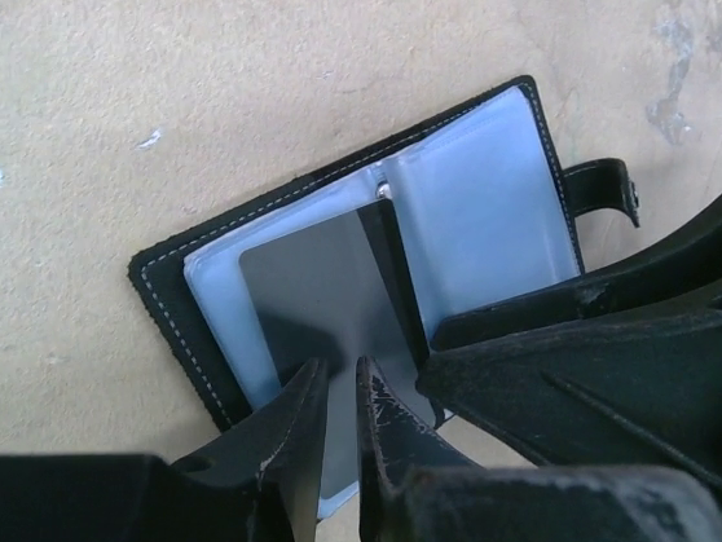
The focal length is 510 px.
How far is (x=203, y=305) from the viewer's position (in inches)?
5.31

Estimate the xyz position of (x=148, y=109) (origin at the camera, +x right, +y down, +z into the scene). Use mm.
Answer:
(-55, -42, 131)

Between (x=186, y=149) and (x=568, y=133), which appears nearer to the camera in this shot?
(x=186, y=149)

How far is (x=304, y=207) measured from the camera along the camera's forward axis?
14.6cm

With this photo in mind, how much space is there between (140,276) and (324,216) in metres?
0.053

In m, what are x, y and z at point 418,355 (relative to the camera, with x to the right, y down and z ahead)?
(0.020, 0.029, 0.171)

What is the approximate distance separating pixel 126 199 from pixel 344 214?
0.060 m

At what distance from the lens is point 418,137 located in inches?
6.58

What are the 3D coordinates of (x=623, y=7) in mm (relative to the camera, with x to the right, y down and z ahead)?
(113, -114, 217)

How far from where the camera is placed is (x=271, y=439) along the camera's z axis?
0.085 m

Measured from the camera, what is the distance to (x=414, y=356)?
0.559 feet

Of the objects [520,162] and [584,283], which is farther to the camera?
[520,162]

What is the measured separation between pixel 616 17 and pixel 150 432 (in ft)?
0.791

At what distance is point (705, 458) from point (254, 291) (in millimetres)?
124

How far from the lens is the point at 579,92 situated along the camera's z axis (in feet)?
0.684

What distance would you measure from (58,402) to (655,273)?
6.85 inches

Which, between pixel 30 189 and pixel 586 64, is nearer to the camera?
pixel 30 189

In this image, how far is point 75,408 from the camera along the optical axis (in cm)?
13.0

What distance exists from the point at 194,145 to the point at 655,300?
0.146 meters

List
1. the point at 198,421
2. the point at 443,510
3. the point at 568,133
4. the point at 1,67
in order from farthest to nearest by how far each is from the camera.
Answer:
the point at 568,133 > the point at 198,421 > the point at 1,67 > the point at 443,510

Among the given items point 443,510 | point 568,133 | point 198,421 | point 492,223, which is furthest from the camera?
point 568,133

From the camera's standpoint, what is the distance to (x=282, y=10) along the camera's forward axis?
0.478ft

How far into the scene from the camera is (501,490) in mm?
32
